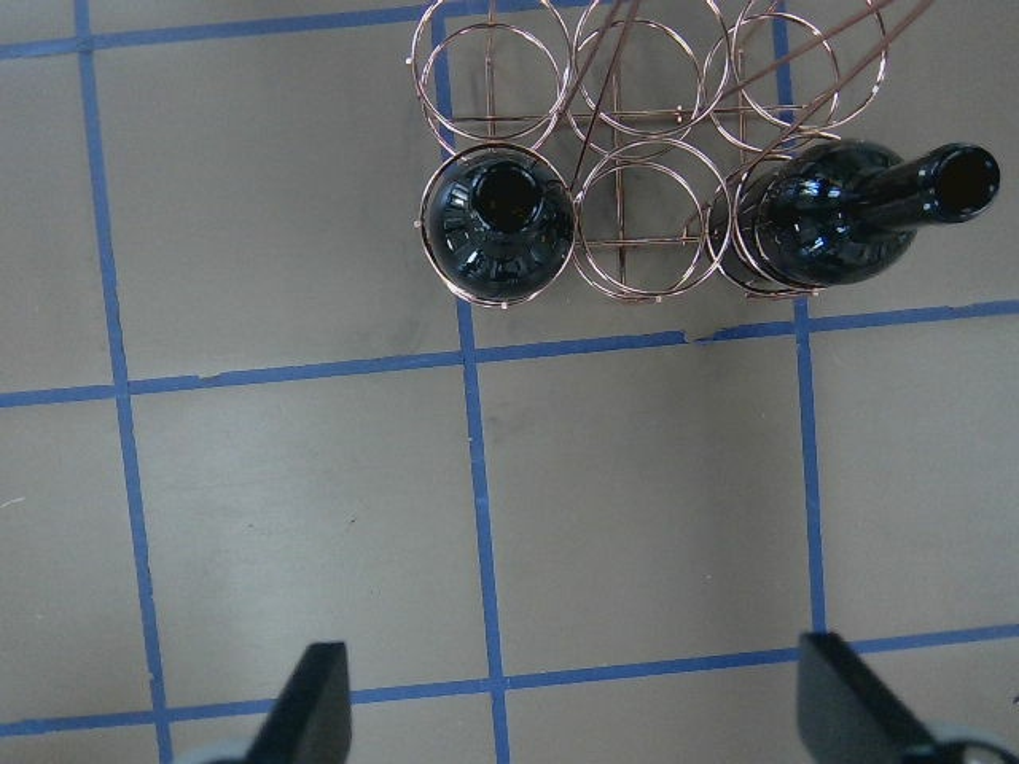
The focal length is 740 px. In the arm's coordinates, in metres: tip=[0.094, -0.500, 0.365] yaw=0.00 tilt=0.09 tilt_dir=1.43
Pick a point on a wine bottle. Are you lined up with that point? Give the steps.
Wine bottle: at (836, 214)
Going straight down, the gripper lands at: (526, 459)
Gap right in the picture ≈ 0.142 m
Gap up in the picture ≈ 0.133 m
Picture right, in the arm's axes = (cos(yaw), sin(yaw)) = (cos(0.00), sin(0.00)) = (1.000, 0.000)
Picture up, in the arm's axes = (-sin(yaw), cos(yaw)) = (0.000, 1.000)
Move = gap right * picture right + gap up * picture up = 0.142 * (1.000, 0.000) + 0.133 * (0.000, 1.000) = (0.142, 0.133) m
New position = tip + move = (0.094, -0.500) + (0.142, 0.133) = (0.236, -0.367) m
Length of the move = sqrt(0.142^2 + 0.133^2) = 0.195 m
Lined up (within 0.02 m)? 0.195 >= 0.02, so no
